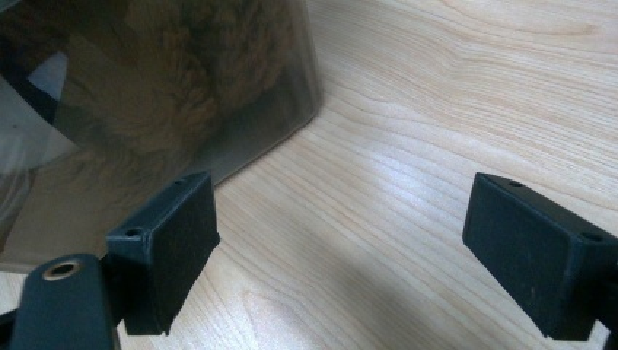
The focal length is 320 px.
Along the camera's viewing axis, the surface at 91,166 is 13.0 centimeters out.
From the viewpoint of this photo, the surface at 22,80 is 9.9 centimeters away.
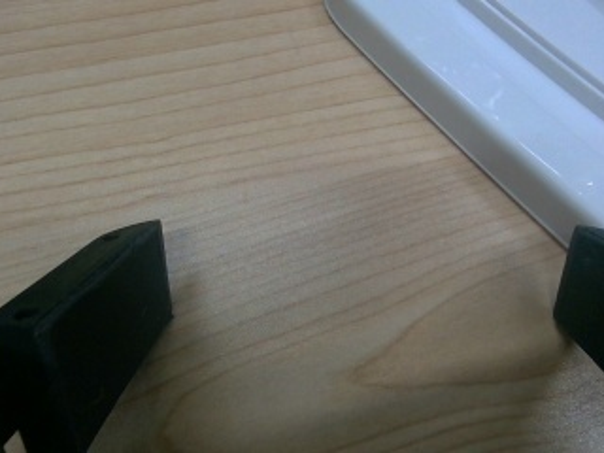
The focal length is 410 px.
Along the camera's viewing axis, the surface at 491,306 is 9.9 centimeters out.
From the viewpoint of this photo, the surface at 333,51 is 13.4 centimeters away.
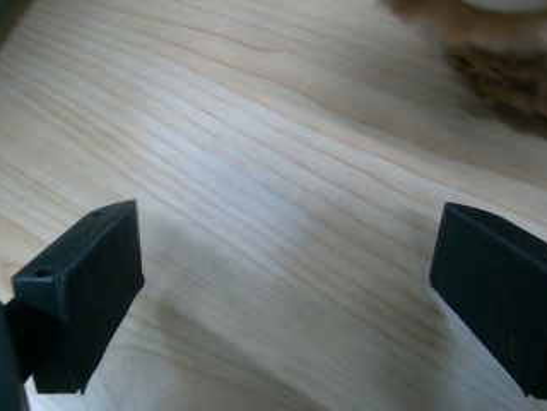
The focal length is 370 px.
Along the camera's viewing axis, the surface at 141,276 is 10.1 centimeters out.
From the viewpoint of this photo, the surface at 224,142 is 13.9 centimeters away.
